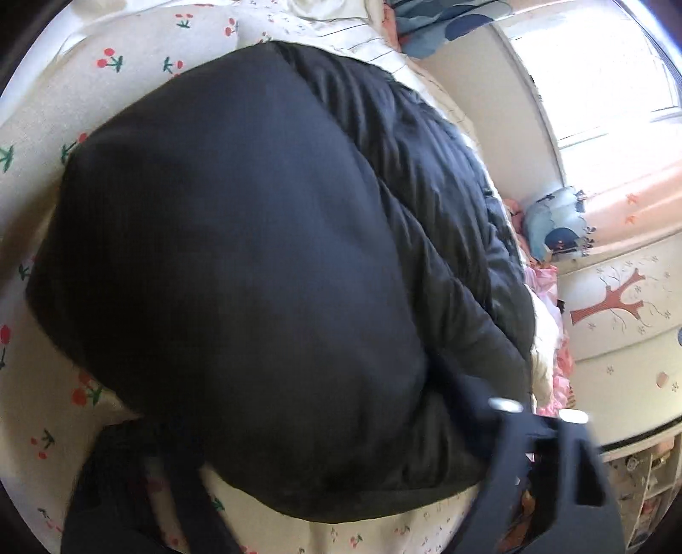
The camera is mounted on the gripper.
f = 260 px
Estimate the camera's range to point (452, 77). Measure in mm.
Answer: Around 621 millimeters.
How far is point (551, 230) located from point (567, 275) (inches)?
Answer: The distance is about 21.3 inches.
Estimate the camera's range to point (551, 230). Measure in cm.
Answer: Roughly 94.1 centimeters.
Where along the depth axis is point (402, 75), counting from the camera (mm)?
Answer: It's roughly 426 millimeters from the lens.
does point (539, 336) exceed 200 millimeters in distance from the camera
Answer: yes
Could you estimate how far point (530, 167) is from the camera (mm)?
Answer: Around 830 millimeters.
